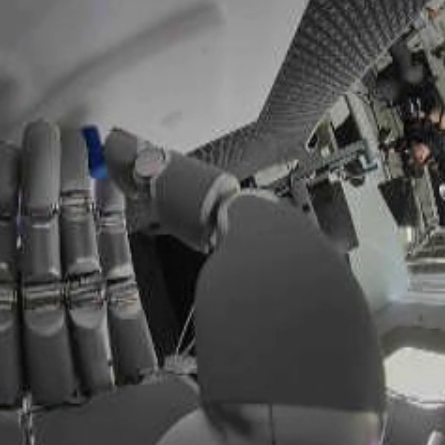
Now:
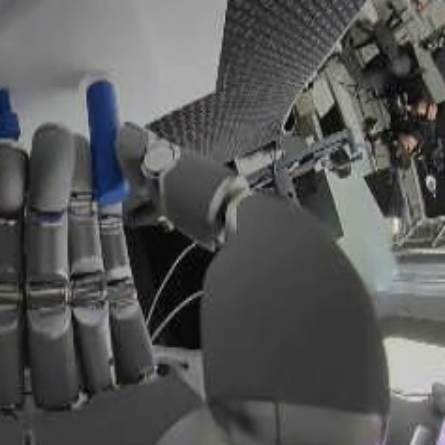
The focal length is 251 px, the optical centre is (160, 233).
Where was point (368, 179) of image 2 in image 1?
[382, 188]
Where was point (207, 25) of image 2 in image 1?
[264, 68]
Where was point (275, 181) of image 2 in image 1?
[291, 191]
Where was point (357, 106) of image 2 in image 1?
[371, 114]
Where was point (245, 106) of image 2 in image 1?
[275, 126]
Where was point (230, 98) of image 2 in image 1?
[265, 123]
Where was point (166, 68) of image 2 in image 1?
[223, 103]
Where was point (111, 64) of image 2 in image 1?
[182, 102]
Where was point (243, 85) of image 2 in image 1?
[279, 112]
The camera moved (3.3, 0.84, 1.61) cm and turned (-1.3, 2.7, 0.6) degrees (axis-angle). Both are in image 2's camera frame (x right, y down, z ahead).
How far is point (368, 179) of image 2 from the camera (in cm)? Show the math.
Same point in image 1: (382, 188)
Lens distortion: too large to triangulate
Estimated depth: about 223.1 cm
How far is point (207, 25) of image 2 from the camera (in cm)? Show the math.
Same point in image 1: (264, 68)
Lens distortion: too large to triangulate
Estimated depth: about 12.8 cm
